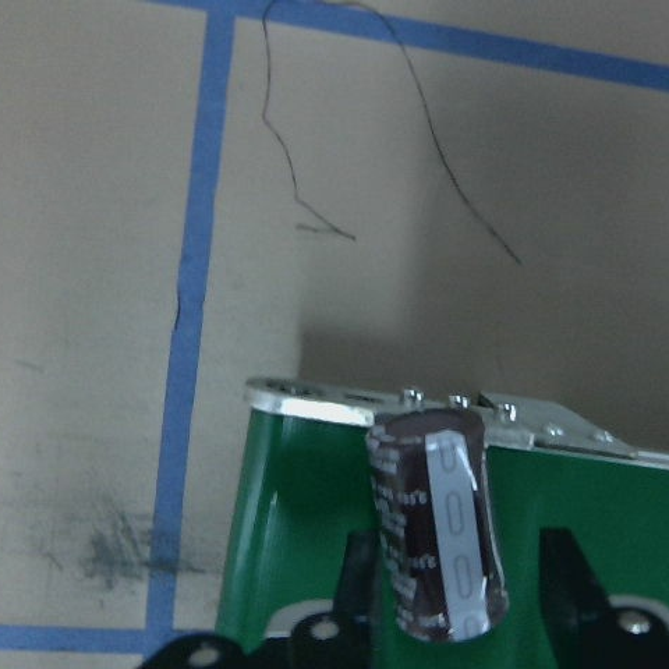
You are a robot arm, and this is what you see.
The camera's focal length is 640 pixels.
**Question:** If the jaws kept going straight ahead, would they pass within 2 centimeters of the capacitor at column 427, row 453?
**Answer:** no

